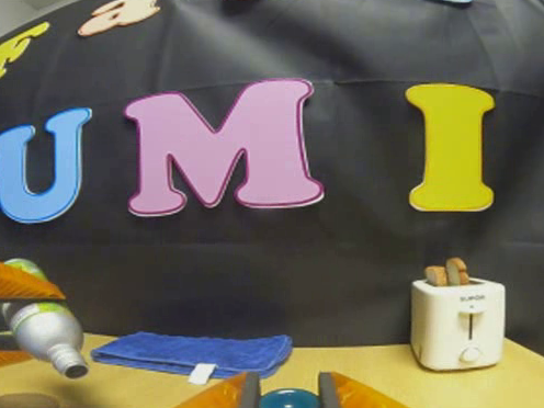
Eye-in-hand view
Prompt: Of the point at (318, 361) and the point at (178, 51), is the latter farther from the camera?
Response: yes

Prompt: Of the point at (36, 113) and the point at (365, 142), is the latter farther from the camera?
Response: no

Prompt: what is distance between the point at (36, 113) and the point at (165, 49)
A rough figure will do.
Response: 393 millimeters

